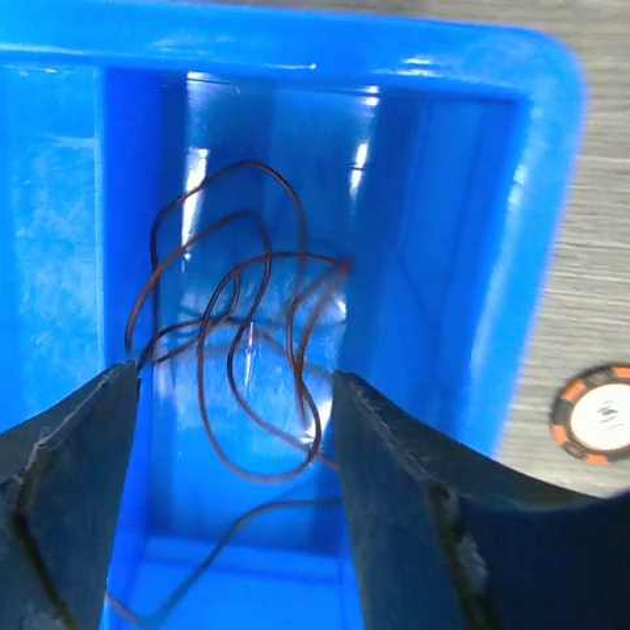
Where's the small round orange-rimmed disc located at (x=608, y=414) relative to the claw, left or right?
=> right
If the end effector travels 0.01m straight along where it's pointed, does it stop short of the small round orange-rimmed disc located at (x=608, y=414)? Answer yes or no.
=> yes
